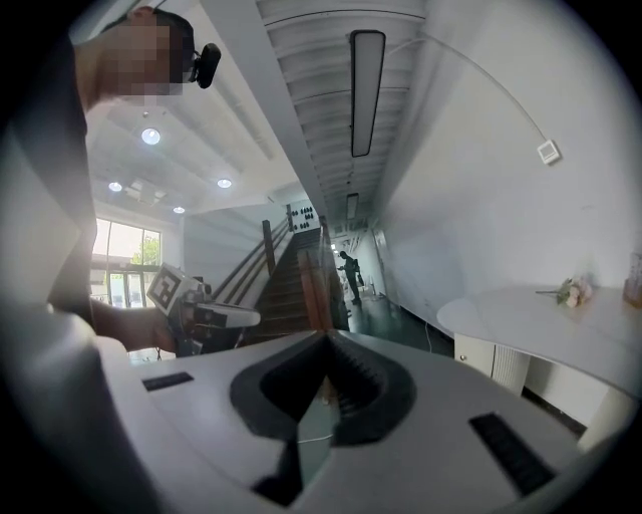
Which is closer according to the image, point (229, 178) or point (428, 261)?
point (428, 261)

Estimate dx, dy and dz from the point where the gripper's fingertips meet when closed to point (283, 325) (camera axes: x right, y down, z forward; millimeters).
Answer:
(-536, 846, 1696)

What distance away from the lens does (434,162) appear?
1.018 metres

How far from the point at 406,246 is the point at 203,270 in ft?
9.286

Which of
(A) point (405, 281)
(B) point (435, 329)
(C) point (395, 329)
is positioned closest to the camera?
(B) point (435, 329)

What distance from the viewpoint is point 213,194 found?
386.9 centimetres

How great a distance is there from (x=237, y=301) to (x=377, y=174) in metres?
3.009

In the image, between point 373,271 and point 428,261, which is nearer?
point 428,261

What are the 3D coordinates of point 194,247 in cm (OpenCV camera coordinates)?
(-164.2, -10.1, 154.1)

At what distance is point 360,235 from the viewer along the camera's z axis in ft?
15.395

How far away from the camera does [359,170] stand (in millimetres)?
2156

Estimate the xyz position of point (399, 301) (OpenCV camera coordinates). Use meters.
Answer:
(1.567, 0.979, 2.962)

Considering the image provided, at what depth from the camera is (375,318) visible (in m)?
2.760

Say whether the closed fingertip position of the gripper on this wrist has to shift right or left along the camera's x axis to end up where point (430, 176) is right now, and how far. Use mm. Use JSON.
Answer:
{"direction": "right", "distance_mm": 976}

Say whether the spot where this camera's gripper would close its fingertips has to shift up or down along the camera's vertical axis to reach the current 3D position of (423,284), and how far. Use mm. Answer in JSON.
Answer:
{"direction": "down", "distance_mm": 330}

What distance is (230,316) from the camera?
0.691ft

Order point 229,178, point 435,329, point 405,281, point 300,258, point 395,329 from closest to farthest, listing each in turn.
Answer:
1. point 300,258
2. point 435,329
3. point 395,329
4. point 405,281
5. point 229,178

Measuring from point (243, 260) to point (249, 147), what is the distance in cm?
272.6

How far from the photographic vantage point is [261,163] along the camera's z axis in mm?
3577

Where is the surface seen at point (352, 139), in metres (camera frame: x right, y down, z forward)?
(0.241, -1.052, 1.162)

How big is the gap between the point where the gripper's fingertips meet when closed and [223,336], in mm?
247

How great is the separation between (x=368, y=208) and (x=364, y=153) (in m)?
2.342

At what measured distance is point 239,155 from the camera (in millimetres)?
3055

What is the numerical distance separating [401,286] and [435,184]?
2062 millimetres

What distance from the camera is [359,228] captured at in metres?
4.668

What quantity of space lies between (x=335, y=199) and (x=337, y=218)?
1123 mm
